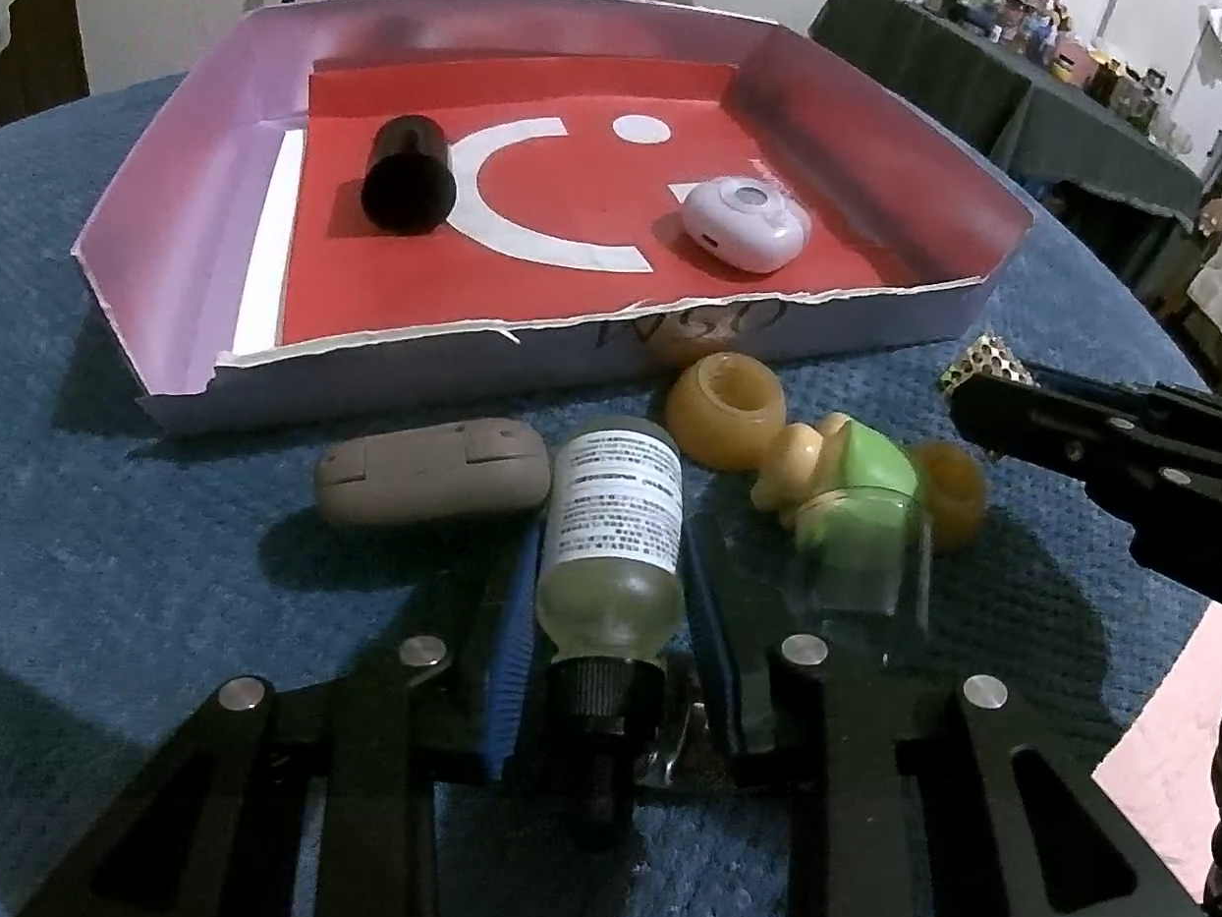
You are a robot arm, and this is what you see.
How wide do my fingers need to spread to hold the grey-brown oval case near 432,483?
1.9 cm
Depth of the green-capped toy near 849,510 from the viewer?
13.7 cm
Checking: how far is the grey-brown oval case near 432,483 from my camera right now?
11.4 cm
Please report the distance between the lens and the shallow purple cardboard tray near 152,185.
13.9 cm
